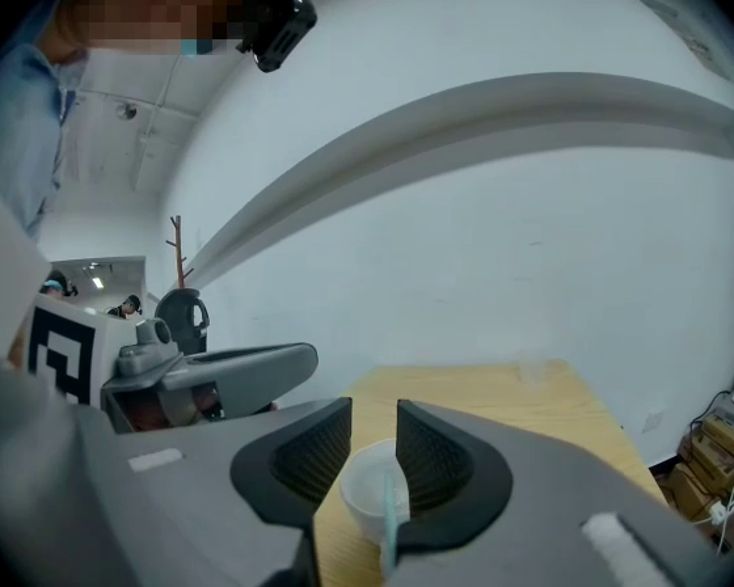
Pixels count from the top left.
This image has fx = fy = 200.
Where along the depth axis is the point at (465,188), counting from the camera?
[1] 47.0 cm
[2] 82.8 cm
1
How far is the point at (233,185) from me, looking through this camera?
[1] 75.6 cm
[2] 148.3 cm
1
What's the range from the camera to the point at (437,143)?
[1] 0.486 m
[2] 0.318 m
1
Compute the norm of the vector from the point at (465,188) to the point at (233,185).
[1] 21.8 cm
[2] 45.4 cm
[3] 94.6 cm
3
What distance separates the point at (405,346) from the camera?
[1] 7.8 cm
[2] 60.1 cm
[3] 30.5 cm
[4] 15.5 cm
2
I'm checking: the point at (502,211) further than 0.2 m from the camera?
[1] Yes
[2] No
1
